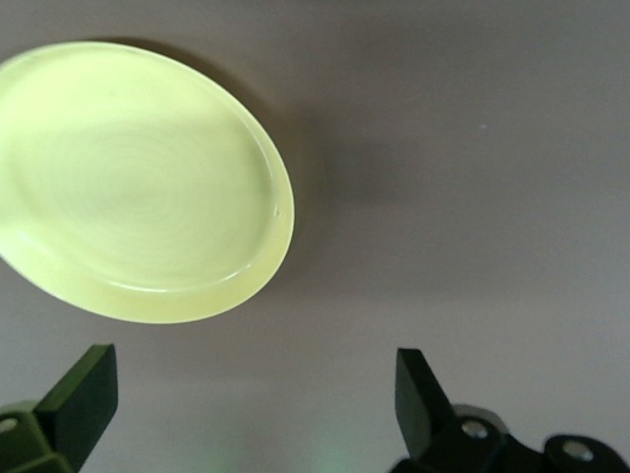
In its own frame, the gripper should go toward the yellow plate near x=114, y=176 by 9.1 cm left and 5.1 cm up.
Along the tool axis, the yellow plate near x=114, y=176 sits beyond the tool tip by 11.9 cm.
